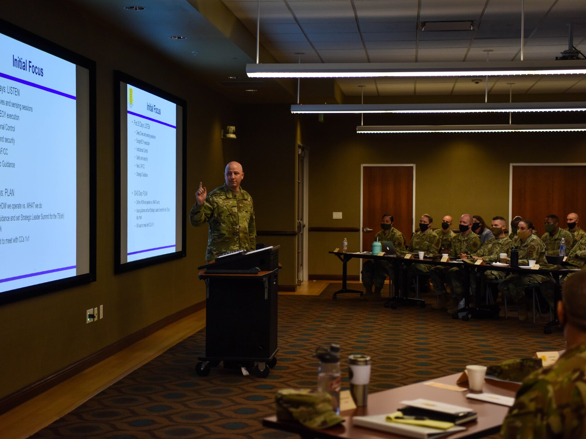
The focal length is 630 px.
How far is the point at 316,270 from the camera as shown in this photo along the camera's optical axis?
12957 millimetres

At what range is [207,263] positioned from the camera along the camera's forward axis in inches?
229

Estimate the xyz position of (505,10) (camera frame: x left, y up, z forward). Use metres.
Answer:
(-2.22, 2.19, 6.62)

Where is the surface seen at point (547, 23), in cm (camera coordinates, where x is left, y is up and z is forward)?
(-287, 220, 710)

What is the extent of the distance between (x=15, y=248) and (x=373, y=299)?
6588 mm

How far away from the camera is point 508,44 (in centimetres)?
814

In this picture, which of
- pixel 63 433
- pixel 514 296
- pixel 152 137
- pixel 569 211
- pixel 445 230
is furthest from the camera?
pixel 569 211

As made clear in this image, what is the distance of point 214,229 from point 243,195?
0.42 meters

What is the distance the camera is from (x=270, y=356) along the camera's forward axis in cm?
521

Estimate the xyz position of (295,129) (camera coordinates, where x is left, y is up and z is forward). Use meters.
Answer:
(-0.04, 1.55, 10.85)

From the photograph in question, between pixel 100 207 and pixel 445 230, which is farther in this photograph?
pixel 445 230

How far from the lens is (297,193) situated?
11.6 meters

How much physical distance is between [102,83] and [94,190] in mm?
1016

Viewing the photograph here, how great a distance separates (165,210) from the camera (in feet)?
24.2

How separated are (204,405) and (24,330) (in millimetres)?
1401

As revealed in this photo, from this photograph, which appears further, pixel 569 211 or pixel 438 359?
pixel 569 211

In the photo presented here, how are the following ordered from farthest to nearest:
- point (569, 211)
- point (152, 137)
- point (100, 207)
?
point (569, 211) → point (152, 137) → point (100, 207)

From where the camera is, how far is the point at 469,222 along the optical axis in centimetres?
944

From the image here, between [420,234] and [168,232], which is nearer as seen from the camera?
[168,232]

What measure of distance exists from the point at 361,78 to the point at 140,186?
510 cm

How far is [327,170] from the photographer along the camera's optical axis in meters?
13.0

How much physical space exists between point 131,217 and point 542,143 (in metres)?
9.01

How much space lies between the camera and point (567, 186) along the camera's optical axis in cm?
1240
